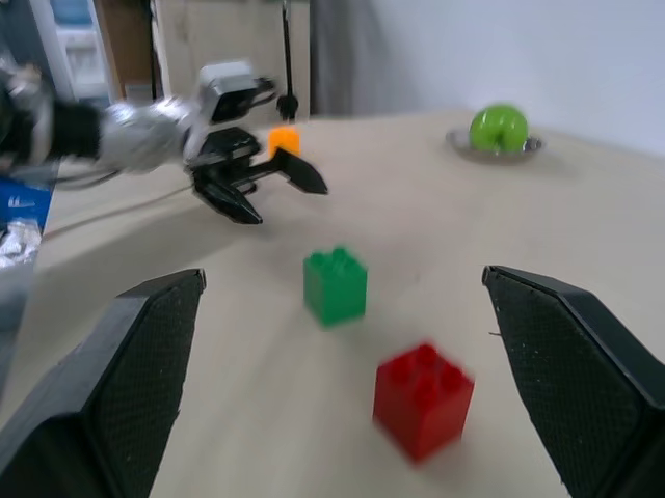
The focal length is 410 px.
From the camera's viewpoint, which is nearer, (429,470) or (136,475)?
(136,475)

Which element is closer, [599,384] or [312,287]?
[599,384]

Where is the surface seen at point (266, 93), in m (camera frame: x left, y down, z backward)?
(0.055, -0.139, -0.369)

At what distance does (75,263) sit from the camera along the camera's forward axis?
13.28 inches

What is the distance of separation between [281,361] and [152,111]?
0.26 meters

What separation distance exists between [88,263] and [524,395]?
34.8 centimetres

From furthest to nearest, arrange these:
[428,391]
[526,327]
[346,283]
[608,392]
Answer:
[346,283] > [428,391] > [526,327] > [608,392]

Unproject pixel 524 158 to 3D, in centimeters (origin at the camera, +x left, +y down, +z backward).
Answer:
(-28.8, -13.1, -59.8)

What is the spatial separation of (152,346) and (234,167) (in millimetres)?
341

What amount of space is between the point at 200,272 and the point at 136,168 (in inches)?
13.01

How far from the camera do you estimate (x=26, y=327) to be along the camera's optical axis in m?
0.27

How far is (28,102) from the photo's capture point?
0.30 meters

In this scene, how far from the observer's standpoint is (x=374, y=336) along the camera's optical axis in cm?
26.3

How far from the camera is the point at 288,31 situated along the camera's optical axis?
1.03 m

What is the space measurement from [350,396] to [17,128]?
0.31 m

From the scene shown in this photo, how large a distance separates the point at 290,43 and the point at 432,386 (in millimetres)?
1093

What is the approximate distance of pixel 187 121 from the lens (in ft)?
1.22

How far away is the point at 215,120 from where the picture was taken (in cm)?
36.4

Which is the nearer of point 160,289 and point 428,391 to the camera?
point 160,289

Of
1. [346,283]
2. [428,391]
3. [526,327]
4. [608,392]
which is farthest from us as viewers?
[346,283]

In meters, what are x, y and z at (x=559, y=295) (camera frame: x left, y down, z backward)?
(-0.043, 0.009, -0.076)

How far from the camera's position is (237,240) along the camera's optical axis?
0.37m

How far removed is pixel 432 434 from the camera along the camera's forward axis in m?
0.18
